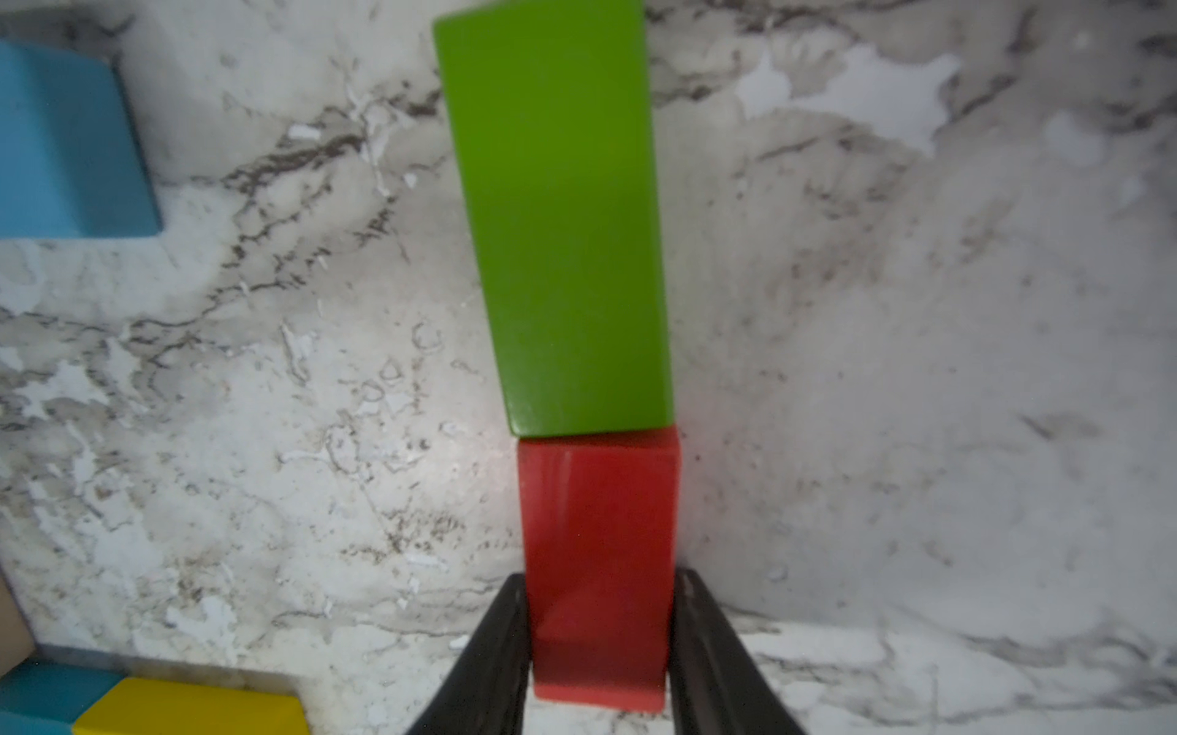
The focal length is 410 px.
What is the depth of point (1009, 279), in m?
0.07
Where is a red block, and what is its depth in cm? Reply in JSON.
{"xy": [599, 508], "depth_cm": 7.5}
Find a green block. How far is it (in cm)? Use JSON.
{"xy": [559, 223], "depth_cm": 6.2}
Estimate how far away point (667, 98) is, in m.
0.07
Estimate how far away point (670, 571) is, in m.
0.08
